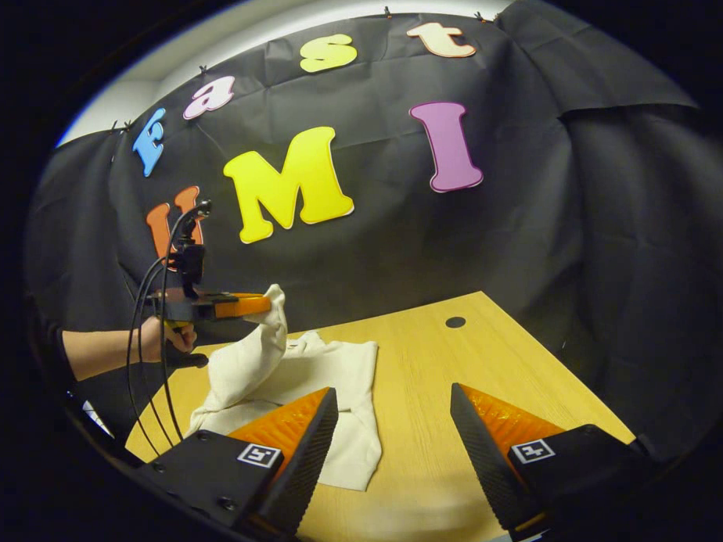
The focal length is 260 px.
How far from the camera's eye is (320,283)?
0.78 meters

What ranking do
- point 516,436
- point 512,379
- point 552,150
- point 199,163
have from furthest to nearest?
point 199,163
point 552,150
point 512,379
point 516,436

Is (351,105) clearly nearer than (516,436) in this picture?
No

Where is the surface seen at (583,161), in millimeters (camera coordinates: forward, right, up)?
(476, 667, 409)

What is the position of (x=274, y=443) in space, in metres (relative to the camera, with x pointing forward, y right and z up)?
(0.078, -0.041, -0.082)

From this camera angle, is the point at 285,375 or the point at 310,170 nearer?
the point at 285,375

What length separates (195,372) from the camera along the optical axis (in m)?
0.69

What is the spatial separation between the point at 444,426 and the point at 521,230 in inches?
26.01

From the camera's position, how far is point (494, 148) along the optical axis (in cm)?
59.5

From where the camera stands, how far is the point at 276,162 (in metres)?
0.68

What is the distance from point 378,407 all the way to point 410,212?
1.863 feet

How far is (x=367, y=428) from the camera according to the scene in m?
0.35

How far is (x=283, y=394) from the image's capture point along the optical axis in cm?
48.8

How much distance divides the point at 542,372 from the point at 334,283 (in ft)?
2.06

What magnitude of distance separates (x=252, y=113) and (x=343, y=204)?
52.6 centimetres

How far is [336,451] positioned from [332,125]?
888 mm

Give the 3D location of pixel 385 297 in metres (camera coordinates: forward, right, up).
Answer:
(0.785, 0.074, -0.095)

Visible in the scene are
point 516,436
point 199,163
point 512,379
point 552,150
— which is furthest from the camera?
point 199,163

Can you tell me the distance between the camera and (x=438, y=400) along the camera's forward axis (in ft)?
1.27

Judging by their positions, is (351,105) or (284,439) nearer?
(284,439)

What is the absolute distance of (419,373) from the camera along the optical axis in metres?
0.48

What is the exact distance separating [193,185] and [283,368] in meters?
0.77

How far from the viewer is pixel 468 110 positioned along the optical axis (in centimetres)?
56.7
